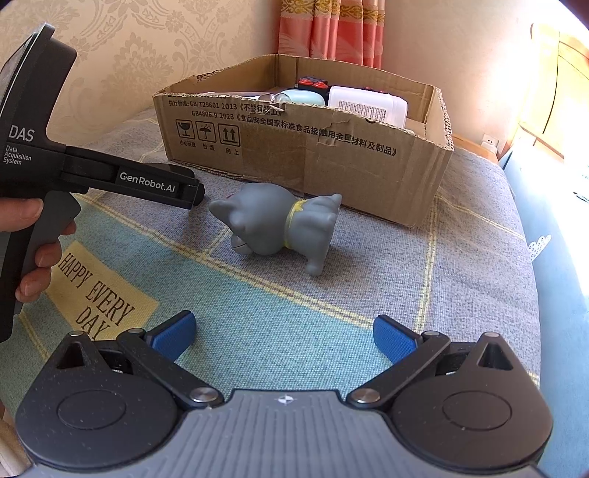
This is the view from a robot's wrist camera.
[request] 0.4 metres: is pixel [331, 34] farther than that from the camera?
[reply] yes
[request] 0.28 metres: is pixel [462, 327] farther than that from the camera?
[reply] no
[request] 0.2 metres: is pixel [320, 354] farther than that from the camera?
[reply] no
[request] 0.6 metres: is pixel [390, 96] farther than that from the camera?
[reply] no
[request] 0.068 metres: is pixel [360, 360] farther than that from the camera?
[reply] yes
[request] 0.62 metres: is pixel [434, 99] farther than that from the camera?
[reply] no
